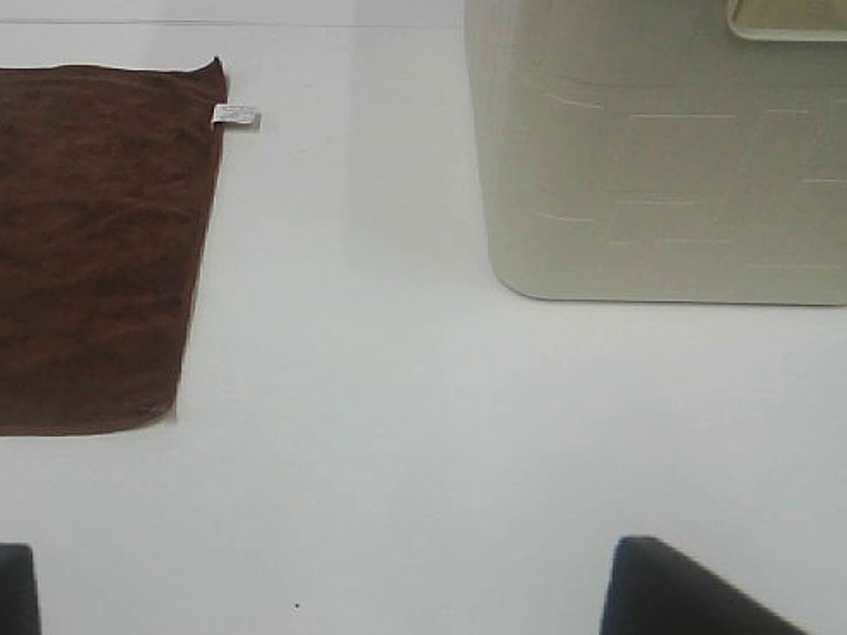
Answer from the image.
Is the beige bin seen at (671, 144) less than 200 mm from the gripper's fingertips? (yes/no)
no
